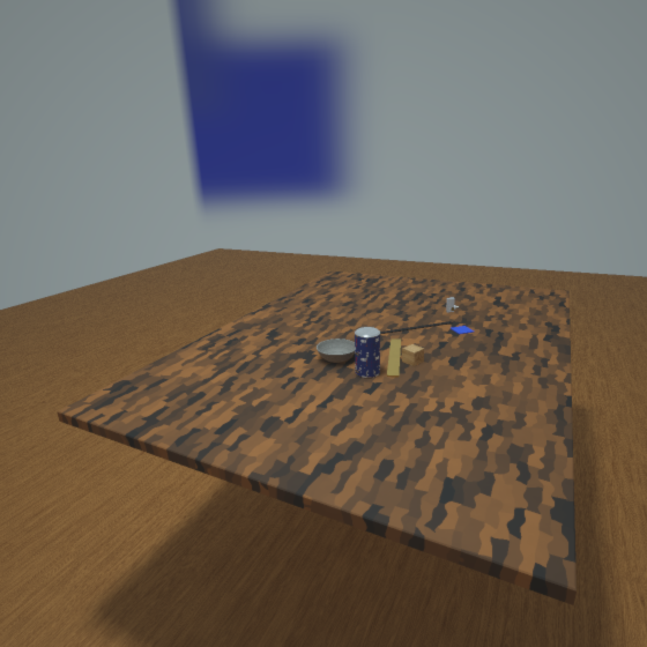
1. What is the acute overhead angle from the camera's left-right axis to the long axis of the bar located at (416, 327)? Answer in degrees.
About 16 degrees.
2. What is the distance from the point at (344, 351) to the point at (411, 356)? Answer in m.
About 0.20 m.
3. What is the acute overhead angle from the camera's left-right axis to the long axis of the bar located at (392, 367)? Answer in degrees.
About 79 degrees.
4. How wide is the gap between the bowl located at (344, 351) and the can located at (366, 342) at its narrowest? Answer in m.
About 0.03 m.
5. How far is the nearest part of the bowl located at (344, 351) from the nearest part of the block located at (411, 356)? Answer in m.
About 0.13 m.
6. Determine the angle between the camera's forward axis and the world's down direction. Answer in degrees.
About 70 degrees.
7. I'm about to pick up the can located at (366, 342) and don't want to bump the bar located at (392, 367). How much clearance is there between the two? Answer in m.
About 0.02 m.
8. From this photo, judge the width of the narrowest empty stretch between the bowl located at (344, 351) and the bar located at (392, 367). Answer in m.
About 0.10 m.
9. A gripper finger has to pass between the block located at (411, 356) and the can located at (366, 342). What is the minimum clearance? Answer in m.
About 0.09 m.
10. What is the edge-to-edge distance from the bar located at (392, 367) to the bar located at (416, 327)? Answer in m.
About 0.06 m.
